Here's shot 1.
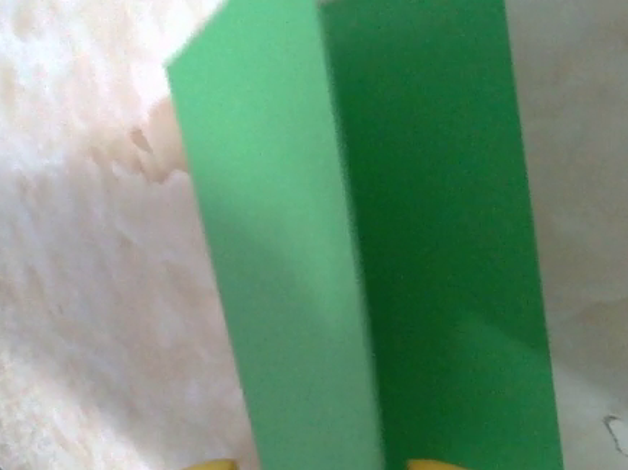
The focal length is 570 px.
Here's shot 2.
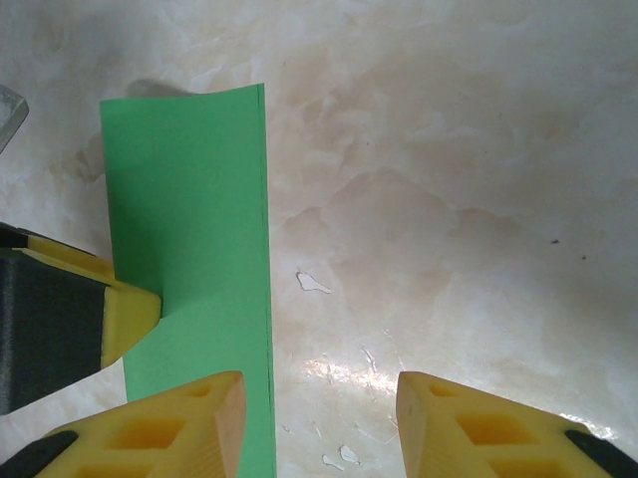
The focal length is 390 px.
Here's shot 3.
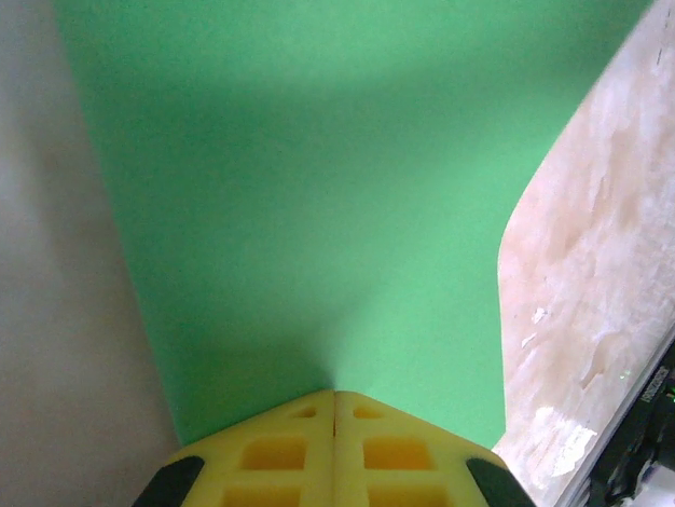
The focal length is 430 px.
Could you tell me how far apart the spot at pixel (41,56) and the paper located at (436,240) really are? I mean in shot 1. 20.6 cm.
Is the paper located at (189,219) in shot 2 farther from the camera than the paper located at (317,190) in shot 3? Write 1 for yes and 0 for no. 1
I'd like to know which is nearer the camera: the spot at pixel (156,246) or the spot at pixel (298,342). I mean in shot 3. The spot at pixel (156,246).
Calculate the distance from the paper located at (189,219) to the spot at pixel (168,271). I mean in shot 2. 3.2 cm.
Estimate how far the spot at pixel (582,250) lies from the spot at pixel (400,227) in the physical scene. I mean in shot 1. 4.1 cm.
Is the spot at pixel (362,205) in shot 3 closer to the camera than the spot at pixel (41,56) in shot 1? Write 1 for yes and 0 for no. 1
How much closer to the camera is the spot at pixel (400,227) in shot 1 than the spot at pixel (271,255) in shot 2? 3.8 cm.
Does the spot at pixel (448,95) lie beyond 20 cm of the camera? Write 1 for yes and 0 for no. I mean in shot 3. 0
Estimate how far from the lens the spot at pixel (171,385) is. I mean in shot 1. 23.1 cm.
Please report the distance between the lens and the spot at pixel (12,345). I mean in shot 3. 5.3 cm.
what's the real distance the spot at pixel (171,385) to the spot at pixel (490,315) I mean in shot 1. 15.4 cm.
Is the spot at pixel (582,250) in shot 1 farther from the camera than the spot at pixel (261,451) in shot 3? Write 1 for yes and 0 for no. 1
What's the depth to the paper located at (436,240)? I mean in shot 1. 12.4 cm.
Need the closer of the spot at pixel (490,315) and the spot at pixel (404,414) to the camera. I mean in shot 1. The spot at pixel (490,315).
